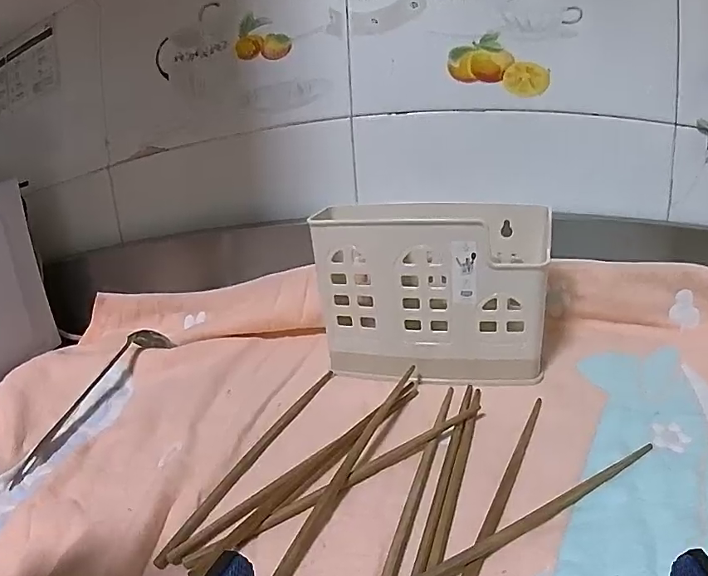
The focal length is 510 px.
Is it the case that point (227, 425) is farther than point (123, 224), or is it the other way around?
point (123, 224)

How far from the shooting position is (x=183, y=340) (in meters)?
0.551

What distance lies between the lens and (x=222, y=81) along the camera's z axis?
535 mm

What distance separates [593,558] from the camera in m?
0.229

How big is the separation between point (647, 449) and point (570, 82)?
0.353 m

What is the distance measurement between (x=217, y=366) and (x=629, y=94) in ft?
1.609

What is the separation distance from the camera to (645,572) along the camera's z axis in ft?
0.691

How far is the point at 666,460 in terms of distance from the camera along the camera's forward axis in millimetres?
292

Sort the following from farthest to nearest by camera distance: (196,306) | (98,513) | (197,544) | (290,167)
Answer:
(196,306) → (290,167) → (98,513) → (197,544)

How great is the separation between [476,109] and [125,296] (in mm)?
470

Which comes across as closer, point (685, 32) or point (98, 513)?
point (98, 513)

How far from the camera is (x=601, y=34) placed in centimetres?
42.1

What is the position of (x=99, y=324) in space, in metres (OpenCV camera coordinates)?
(-0.345, 0.029, 0.631)

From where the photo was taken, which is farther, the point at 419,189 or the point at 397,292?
the point at 419,189

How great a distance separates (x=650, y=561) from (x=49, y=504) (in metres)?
0.428

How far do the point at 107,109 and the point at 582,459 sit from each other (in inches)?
25.69

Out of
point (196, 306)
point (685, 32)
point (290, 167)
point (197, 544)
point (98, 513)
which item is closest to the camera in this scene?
point (197, 544)

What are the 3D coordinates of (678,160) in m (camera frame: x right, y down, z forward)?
(0.317, -0.150, 0.440)

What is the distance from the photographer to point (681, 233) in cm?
44.4

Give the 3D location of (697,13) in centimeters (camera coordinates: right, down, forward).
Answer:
(31.3, -30.6, 38.0)

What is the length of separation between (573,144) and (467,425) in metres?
0.304

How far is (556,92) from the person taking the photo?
0.456 m

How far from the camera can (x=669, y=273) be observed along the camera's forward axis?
0.450 meters
